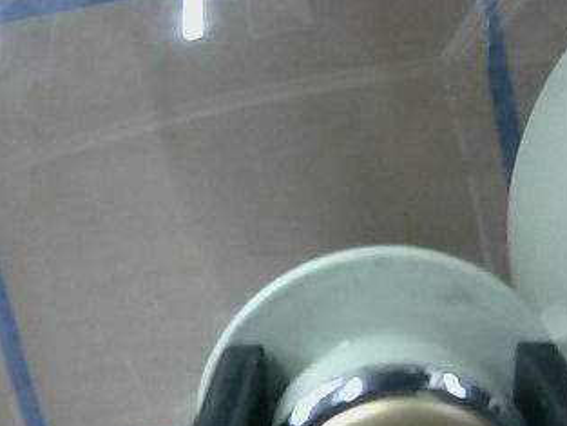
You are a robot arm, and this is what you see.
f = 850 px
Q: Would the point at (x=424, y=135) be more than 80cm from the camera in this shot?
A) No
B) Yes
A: A)
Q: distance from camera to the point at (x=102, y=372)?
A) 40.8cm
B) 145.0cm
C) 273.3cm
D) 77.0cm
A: A)
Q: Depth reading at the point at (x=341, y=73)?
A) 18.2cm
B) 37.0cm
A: B)
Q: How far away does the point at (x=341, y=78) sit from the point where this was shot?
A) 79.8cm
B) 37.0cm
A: B)
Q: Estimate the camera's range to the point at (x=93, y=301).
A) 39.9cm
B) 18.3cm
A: A)
